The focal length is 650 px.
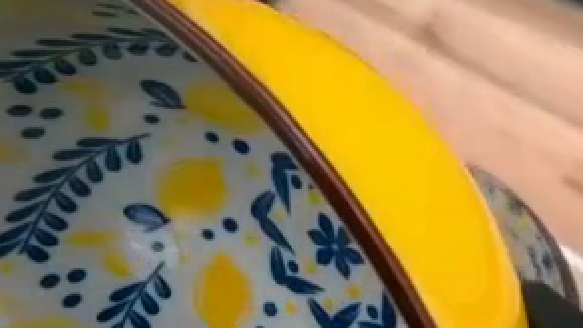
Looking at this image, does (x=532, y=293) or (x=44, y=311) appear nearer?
(x=532, y=293)

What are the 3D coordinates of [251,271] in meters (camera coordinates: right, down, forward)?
(-0.008, 0.025, 0.152)

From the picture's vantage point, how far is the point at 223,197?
15.0 cm

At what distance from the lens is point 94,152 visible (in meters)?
0.153

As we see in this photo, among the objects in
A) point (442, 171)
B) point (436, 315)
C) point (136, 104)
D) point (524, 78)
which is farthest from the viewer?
point (524, 78)

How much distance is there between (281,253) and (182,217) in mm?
26

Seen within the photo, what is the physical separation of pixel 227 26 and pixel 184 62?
4.8cm

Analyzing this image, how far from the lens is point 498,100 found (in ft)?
1.692

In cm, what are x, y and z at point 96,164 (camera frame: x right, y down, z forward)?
(-4.1, 0.0, 15.5)

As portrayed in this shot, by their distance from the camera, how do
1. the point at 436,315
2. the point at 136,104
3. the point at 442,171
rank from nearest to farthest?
the point at 436,315 → the point at 442,171 → the point at 136,104

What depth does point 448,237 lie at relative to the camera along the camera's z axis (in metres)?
0.078

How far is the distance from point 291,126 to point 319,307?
3.11 inches

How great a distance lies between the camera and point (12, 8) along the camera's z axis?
0.412 ft

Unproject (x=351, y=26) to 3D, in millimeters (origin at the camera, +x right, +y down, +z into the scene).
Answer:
(61, -136, 651)

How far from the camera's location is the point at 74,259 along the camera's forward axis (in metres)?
0.162

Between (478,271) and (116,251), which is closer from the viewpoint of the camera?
(478,271)

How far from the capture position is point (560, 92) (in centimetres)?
48.5

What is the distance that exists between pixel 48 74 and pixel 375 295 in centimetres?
7.7

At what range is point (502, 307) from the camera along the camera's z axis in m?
0.078

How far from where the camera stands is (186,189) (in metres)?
0.154

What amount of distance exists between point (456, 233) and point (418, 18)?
555mm

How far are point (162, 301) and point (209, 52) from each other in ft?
0.324
